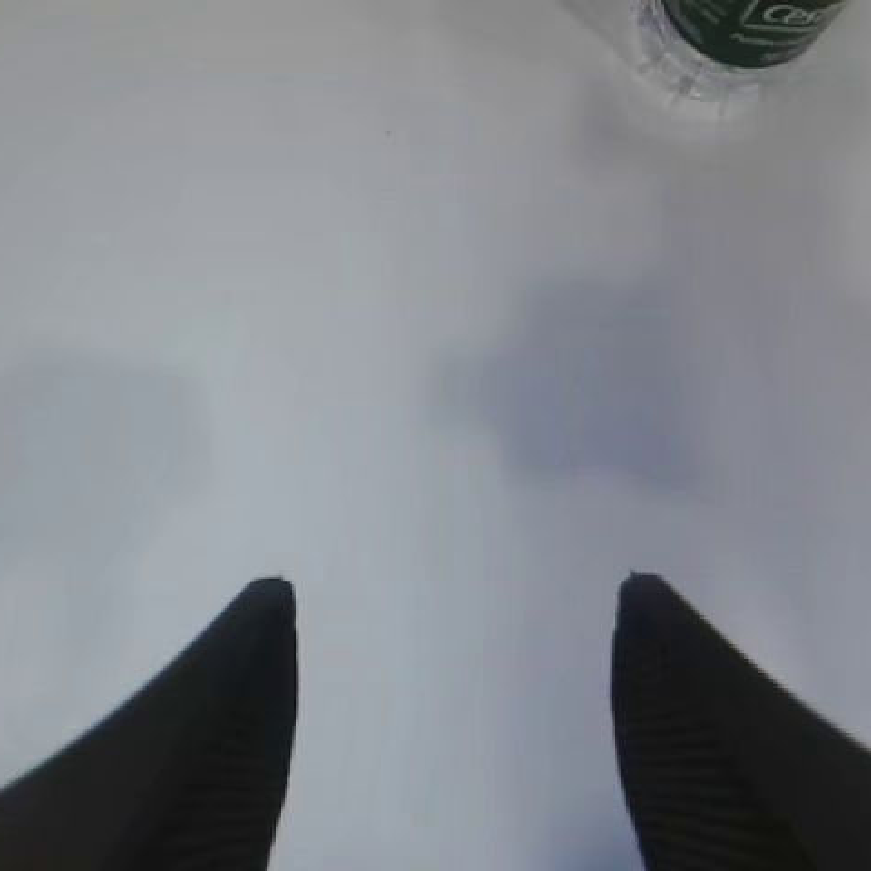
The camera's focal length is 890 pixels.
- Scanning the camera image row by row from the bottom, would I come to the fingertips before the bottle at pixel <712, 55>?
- Yes.
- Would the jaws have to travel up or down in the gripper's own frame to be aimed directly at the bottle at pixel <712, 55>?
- Shift up.
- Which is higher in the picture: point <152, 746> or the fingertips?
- In the picture, the fingertips appear higher than point <152, 746>.
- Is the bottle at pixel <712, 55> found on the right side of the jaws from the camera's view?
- Yes
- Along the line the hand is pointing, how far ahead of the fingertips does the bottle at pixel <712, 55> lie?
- Something like 20.5 centimeters.
